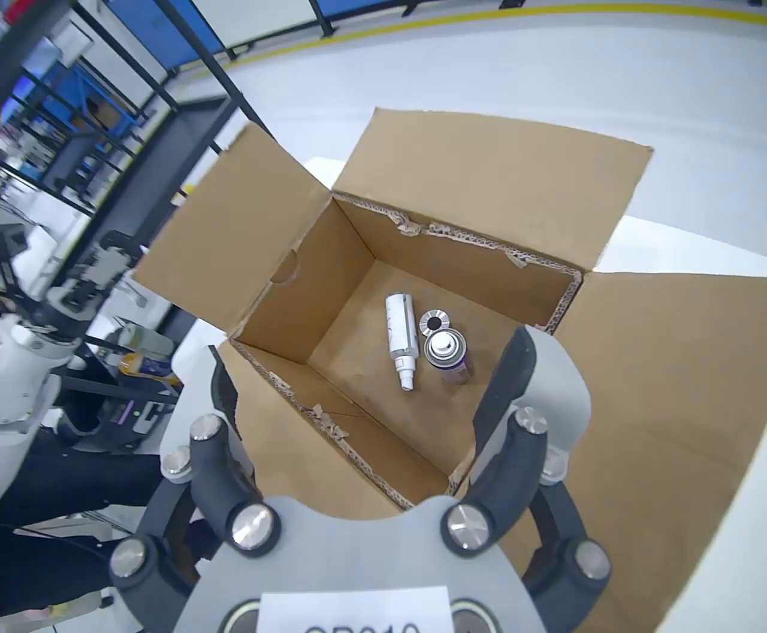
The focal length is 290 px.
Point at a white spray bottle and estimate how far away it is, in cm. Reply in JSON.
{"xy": [400, 317], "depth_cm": 40.3}
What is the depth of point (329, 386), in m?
0.43
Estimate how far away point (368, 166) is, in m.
0.35
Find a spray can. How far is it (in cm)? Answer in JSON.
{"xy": [446, 346], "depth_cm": 30.1}
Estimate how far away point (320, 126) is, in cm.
185.2
